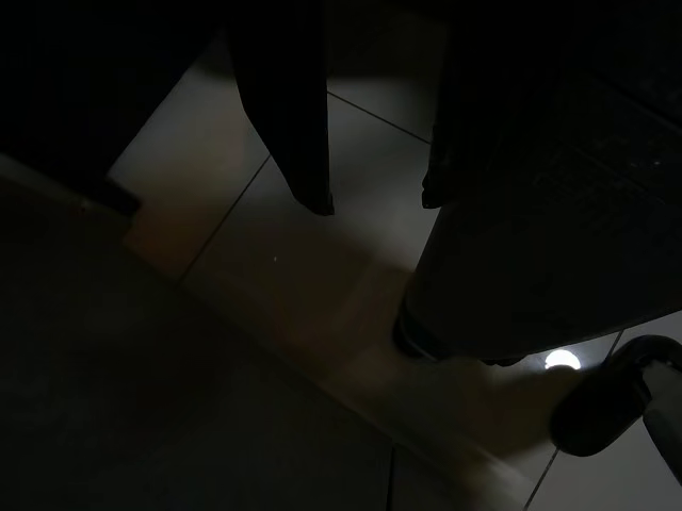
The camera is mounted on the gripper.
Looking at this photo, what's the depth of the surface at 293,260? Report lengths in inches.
Roughly 24.6 in.

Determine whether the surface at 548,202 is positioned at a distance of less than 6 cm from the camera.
no

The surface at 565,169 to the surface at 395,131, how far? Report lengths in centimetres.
Around 59.2 cm.

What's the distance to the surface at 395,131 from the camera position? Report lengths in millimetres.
Approximately 654 mm.

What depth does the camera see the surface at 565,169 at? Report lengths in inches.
Maybe 3.6 in.

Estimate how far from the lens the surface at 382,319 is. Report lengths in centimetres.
58.9 cm or so.

